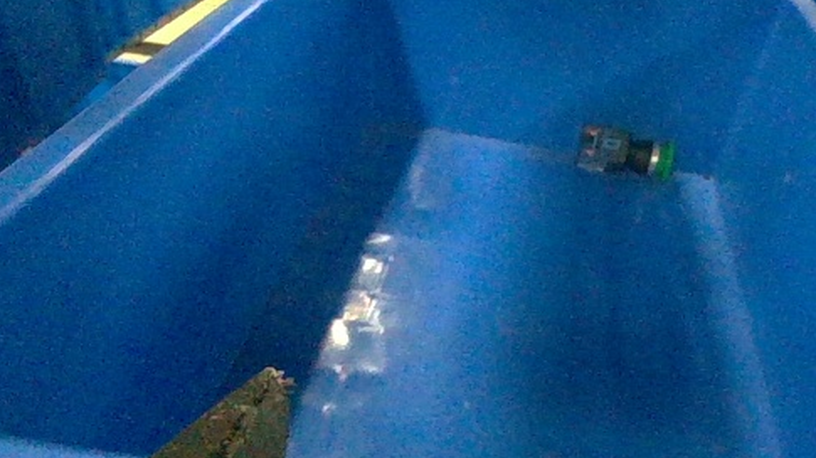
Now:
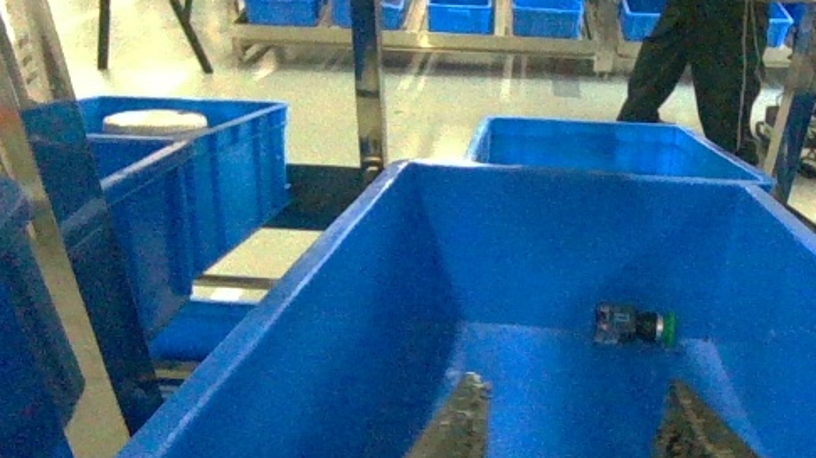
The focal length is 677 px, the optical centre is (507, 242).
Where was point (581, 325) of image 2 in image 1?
[563, 146]
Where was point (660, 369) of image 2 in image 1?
[648, 208]
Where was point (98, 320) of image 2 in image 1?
out of view
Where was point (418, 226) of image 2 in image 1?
[375, 6]
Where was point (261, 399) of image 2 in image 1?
[70, 249]
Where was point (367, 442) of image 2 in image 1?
[290, 268]
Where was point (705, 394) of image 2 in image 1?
[694, 244]
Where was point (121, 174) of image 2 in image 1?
out of view
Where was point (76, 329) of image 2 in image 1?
out of view
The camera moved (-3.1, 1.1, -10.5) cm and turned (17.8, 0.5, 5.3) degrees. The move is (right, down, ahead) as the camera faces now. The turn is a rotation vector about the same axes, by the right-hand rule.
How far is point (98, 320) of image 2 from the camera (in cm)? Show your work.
Match in image 1: out of view, so can't triangulate
Depth by eye ≈ 34.9 cm
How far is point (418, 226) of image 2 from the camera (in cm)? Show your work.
Match in image 1: (375, 6)
Lens distortion: small
With the camera's turn undone = (375, 6) rotated by (-17.8, -0.5, -5.3) degrees = (365, 237)
Shift in x = 365 - 418 = -53 px
Pixels from centre = 365 - 507 = -142 px
Depth = (focal length * move right - pixels from centre * move ahead) / shift = (677 * (-3.1) - (-142) * (-10.5)) / (-53) = (-2098.7 - 1491) / (-53) = -3589.7 / (-53) = 67.7 cm
